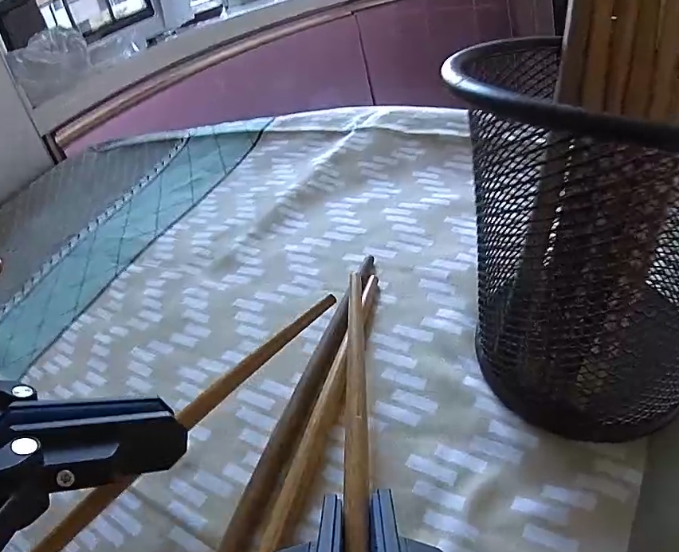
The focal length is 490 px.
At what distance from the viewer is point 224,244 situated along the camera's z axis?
257mm

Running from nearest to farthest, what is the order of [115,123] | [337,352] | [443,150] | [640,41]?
[640,41] → [337,352] → [443,150] → [115,123]

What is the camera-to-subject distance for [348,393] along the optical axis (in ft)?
0.49

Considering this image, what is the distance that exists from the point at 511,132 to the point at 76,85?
0.68 m

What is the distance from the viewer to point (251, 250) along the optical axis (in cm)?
24.8

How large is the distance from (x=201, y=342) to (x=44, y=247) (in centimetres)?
23.4

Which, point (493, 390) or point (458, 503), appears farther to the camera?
point (493, 390)

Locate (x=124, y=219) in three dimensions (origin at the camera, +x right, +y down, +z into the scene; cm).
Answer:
(-15.3, -4.7, 32.9)

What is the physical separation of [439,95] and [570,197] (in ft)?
4.75

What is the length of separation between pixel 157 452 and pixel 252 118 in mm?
820

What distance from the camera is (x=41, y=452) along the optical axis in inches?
3.92

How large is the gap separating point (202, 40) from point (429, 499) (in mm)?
807

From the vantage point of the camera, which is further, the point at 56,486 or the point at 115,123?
the point at 115,123

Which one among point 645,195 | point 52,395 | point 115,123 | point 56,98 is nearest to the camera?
point 645,195

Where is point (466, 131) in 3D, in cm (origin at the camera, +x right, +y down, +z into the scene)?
(7.5, -9.1, 28.4)

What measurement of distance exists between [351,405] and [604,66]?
0.428 ft

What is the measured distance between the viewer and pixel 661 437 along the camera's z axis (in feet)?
0.39

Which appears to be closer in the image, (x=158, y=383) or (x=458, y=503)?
(x=458, y=503)

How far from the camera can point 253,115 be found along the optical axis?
34.08 inches

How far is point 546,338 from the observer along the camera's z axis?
0.389 ft

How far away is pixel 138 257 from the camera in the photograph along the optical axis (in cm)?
27.6

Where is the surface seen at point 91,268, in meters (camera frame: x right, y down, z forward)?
(-0.157, -0.011, 0.284)

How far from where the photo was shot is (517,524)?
11.1cm
